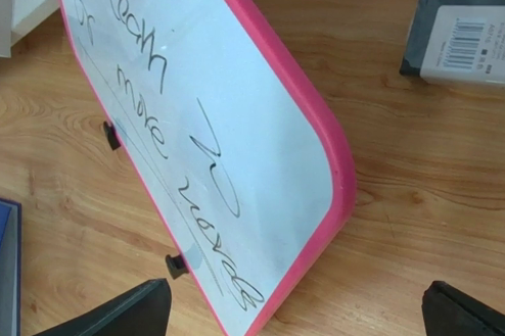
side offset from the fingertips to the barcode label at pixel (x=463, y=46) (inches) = right 4
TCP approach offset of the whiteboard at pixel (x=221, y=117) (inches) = 3
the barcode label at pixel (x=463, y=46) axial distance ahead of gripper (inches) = 6
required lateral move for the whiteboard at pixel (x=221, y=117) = left
